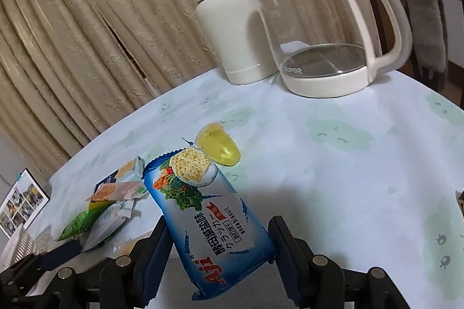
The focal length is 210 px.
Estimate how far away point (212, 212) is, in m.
0.106
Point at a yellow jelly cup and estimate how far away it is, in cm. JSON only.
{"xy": [219, 144], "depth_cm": 22.0}
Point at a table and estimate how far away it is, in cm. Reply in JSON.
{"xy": [341, 173], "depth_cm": 14.9}
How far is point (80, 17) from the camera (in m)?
0.581
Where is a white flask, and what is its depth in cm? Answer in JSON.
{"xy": [228, 24], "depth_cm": 29.7}
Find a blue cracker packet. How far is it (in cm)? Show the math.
Pixel: (208, 214)
Endpoints: (171, 236), (239, 196)
Size in the image = sqrt((239 - 171)**2 + (236 - 196)**2) = 79 px
Physical size ~ 4.1 cm
Distance = focal length * physical size / size in the image = 210 * 4.1 / 79 = 10.9 cm
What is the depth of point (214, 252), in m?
0.095
